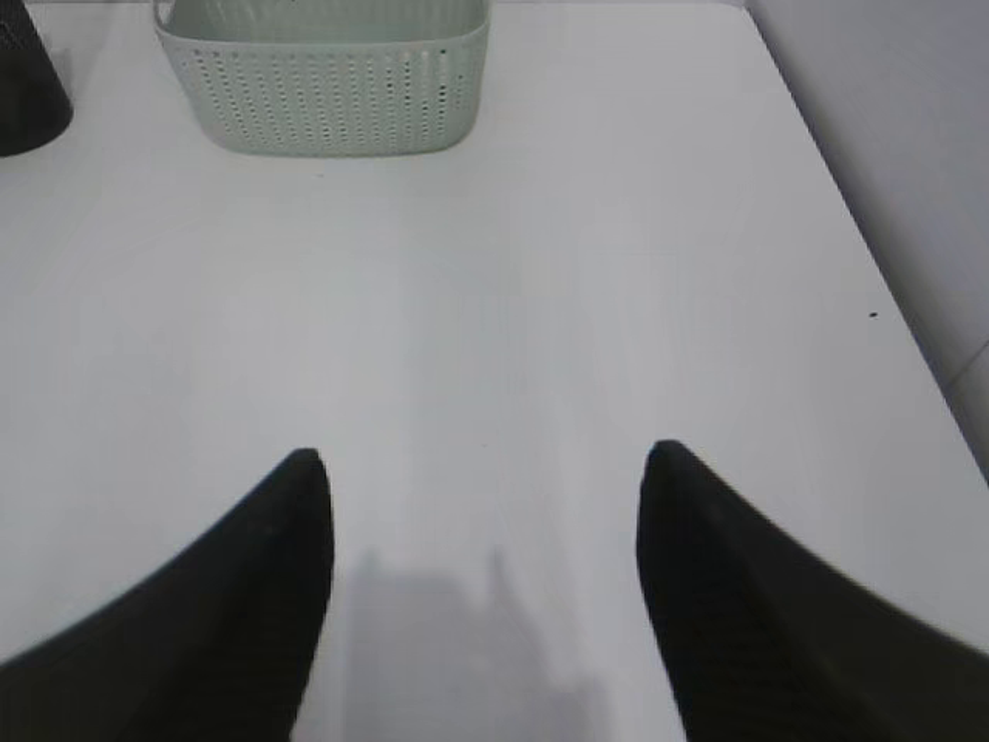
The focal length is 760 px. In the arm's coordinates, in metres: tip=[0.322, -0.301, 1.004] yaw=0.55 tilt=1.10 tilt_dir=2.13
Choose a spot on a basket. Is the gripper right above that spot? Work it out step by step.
Basket: pixel (326, 70)
Where the gripper would land: below the image
Error right in the image ≈ -0.091 m
Error up in the image ≈ 0.354 m
Image right, in the arm's axes = (cos(yaw), sin(yaw)) = (cos(0.55), sin(0.55)) = (0.853, 0.523)
Image up, in the arm's axes = (-sin(yaw), cos(yaw)) = (-0.523, 0.853)
Move = error right · image right + error up · image up = -0.091 · (0.853, 0.523) + 0.354 · (-0.523, 0.853) = (-0.263, 0.254) m
Target = tip + move = (0.322, -0.301) + (-0.263, 0.254) = (0.059, -0.047) m
Distance to move = √((-0.263)² + 0.254²) = 0.366 m
Lined up (within 0.02 m)? 0.366 ≥ 0.02, so no
